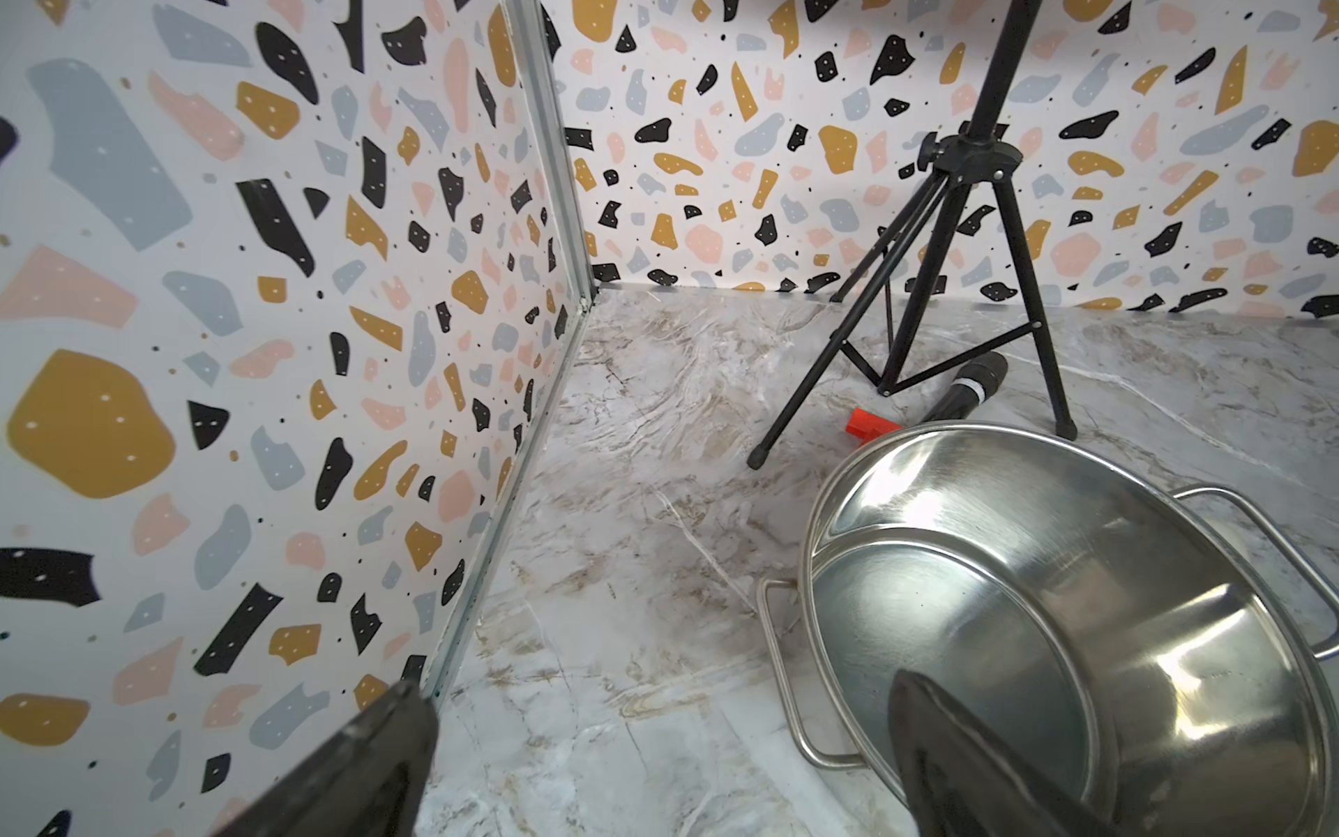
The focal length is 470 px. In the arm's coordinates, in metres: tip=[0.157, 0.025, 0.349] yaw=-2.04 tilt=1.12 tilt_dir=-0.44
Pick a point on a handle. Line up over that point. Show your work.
Handle: pixel (834, 762)
Where the gripper would land: (684, 789)
Error right in the picture ≈ 0.080 m
Error up in the picture ≈ 0.004 m
Picture right, in the arm's axes = (cos(yaw), sin(yaw)) = (cos(-2.04), sin(-2.04)) = (-0.452, -0.892)
Picture up, in the arm's axes = (-sin(yaw), cos(yaw)) = (0.892, -0.452)
Move = error right × picture right + error up × picture up = 0.080 × (-0.452, -0.892) + 0.004 × (0.892, -0.452) = (-0.033, -0.073) m
Target = tip + move = (0.157, 0.025) + (-0.033, -0.073) = (0.124, -0.048) m
Distance to move = √((-0.033)² + (-0.073)²) = 0.080 m
Lined up already (within 0.02 m)? 0.080 ≥ 0.02, so no
